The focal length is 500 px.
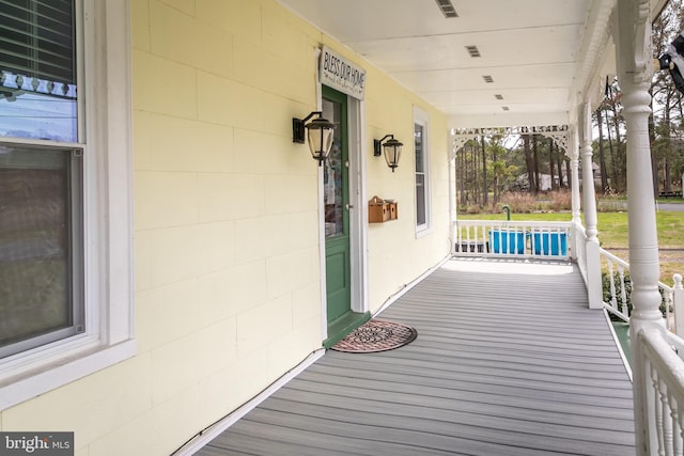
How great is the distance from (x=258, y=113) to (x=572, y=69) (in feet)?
12.3

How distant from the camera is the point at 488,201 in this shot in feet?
62.7

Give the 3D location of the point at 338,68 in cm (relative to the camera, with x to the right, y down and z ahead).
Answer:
(-3, -128, 403)

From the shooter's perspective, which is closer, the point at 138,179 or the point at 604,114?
the point at 138,179

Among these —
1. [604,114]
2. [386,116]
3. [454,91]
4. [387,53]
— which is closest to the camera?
[387,53]

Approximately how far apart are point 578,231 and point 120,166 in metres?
7.01

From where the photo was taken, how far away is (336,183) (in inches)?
172

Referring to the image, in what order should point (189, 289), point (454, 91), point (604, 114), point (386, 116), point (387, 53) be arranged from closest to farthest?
1. point (189, 289)
2. point (387, 53)
3. point (386, 116)
4. point (454, 91)
5. point (604, 114)

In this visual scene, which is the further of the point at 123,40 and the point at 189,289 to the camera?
the point at 189,289

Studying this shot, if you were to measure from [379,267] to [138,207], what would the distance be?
3.35 meters

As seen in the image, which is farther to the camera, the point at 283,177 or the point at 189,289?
the point at 283,177

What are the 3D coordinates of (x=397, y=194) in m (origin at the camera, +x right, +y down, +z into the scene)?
(0.63, -0.38, 5.77)

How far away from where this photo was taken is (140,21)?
2.09m

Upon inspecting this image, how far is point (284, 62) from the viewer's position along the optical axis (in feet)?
10.7

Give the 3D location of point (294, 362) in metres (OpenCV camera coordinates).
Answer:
(-0.32, 0.90, 3.34)

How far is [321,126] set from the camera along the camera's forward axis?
3371mm

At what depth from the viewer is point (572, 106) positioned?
23.7ft

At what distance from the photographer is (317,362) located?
355cm

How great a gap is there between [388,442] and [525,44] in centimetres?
341

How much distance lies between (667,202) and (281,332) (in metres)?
9.94

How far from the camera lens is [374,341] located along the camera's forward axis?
404 cm

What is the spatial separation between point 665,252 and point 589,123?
23.6 ft

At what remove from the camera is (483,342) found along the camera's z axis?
4016 millimetres
